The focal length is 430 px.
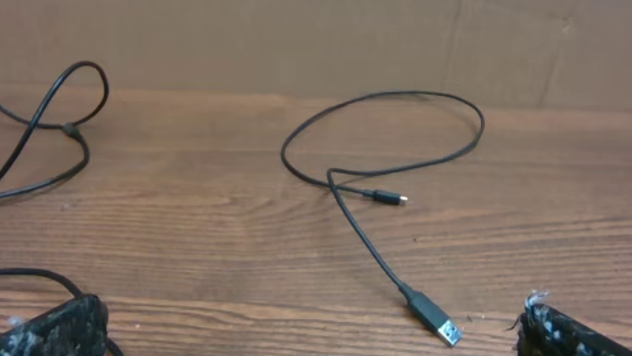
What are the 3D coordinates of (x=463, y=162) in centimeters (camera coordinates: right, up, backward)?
(16.2, 1.8, -46.9)

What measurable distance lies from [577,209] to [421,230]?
16.2cm

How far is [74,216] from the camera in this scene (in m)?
0.371

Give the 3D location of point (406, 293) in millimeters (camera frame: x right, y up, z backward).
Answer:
(63, -80, -296)

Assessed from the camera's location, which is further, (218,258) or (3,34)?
(3,34)

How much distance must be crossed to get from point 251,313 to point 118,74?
1.518 ft

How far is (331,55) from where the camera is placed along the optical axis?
583mm

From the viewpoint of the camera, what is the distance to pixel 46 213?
0.373 meters

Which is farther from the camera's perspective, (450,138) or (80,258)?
(450,138)

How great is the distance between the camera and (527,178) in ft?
1.459

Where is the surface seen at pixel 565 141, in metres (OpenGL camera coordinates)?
(0.307, 0.045, -0.520)

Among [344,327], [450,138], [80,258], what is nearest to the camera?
[344,327]

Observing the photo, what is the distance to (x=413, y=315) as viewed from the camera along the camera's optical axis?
0.294 meters

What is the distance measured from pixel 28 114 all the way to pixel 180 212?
303 mm

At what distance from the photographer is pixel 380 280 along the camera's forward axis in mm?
320

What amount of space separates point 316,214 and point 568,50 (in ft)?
1.442

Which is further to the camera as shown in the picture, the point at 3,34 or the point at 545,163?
the point at 3,34

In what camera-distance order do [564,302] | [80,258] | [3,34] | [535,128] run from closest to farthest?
[564,302] < [80,258] < [535,128] < [3,34]

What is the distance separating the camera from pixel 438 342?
27.7 centimetres

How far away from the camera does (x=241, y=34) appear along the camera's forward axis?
1.877 ft

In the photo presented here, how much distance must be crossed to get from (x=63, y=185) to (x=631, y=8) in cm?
69.8

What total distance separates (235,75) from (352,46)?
16.9 cm

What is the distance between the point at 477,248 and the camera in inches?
13.88
